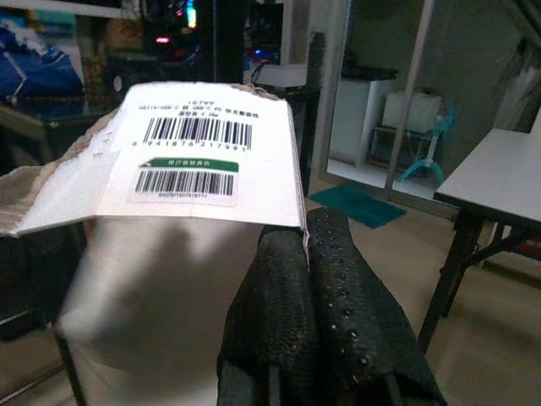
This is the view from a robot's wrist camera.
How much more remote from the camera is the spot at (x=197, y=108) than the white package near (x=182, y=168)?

~21 millimetres

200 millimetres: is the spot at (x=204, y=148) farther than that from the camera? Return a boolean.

false

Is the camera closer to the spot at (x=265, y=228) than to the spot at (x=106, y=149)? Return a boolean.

true

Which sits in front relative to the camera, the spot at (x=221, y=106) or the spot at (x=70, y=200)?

the spot at (x=70, y=200)

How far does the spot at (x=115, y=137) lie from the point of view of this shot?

~108 millimetres

